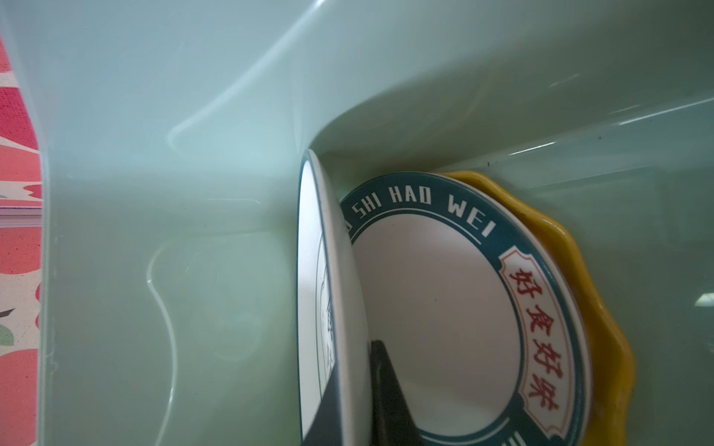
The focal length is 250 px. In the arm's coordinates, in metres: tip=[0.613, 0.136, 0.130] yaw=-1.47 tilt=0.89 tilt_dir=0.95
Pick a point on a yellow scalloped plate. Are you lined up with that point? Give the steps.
Yellow scalloped plate: pixel (602, 328)
Where the gripper would land if lowered vertically: (439, 311)
Offset right in the image ≈ 0.070 m
Offset up in the image ≈ 0.004 m
Image right, in the arm's axes = (cos(yaw), sin(yaw)) = (cos(-1.47), sin(-1.47)) = (0.101, -0.995)
Image up, in the arm's axes = (-sin(yaw), cos(yaw)) = (0.995, 0.101)
Move = offset right * image right + offset up * image up = 0.070 * (0.101, -0.995) + 0.004 * (0.995, 0.101) = (0.011, -0.069) m
Target = tip + move = (0.613, 0.136) + (0.011, -0.069) = (0.624, 0.067) m
Distance to move = sqrt(0.011^2 + (-0.069)^2) = 0.070 m
Lined up (within 0.02 m)? 0.070 >= 0.02, so no
